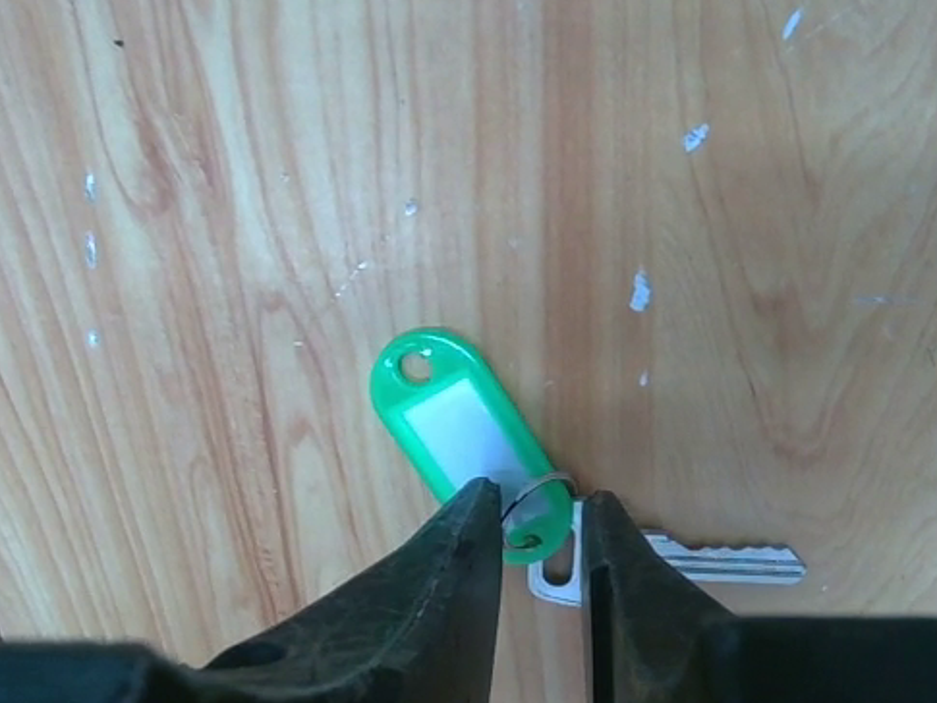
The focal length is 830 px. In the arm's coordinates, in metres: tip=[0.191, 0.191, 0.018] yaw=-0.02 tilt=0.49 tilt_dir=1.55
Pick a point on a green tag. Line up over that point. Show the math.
Green tag: at (447, 416)
Spot straight below the gripper: (538, 493)
Gap right in the picture: about -0.015 m
Gap up in the picture: about 0.016 m
Picture right, in the arm's axes = (cos(yaw), sin(yaw)) = (cos(-0.02), sin(-0.02)) = (1.000, -0.020)
Picture up, in the arm's axes = (-sin(yaw), cos(yaw)) = (0.020, 1.000)
Move = gap right * picture right + gap up * picture up = -0.015 * (1.000, -0.020) + 0.016 * (0.020, 1.000) = (-0.015, 0.016) m
New position = tip + move = (0.191, 0.191) + (-0.015, 0.016) = (0.176, 0.207) m
Length of the move = sqrt((-0.015)^2 + 0.016^2) = 0.022 m
Lined up before moving (within 0.02 m)? 0.022 >= 0.02, so no
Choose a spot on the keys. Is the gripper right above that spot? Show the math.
Keys: at (727, 561)
Spot straight below the gripper: (538, 493)
Gap right in the picture: about 0.036 m
Gap up in the picture: about -0.015 m
Picture right, in the arm's axes = (cos(yaw), sin(yaw)) = (cos(-0.02), sin(-0.02)) = (1.000, -0.020)
Picture up, in the arm's axes = (-sin(yaw), cos(yaw)) = (0.020, 1.000)
Move = gap right * picture right + gap up * picture up = 0.036 * (1.000, -0.020) + (-0.015) * (0.020, 1.000) = (0.036, -0.016) m
New position = tip + move = (0.191, 0.191) + (0.036, -0.016) = (0.227, 0.175) m
Length of the move = sqrt(0.036^2 + (-0.016)^2) = 0.039 m
Lined up (within 0.02 m)? 0.039 >= 0.02, so no
